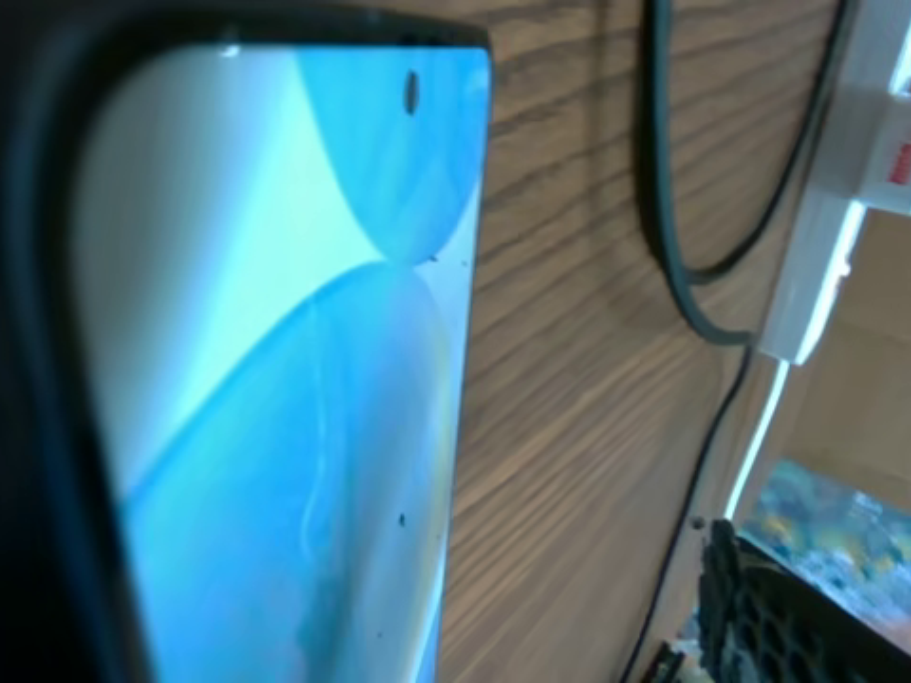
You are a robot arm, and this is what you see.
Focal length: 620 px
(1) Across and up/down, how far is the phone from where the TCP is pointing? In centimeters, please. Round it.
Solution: Left: 2 centimetres, then up: 5 centimetres
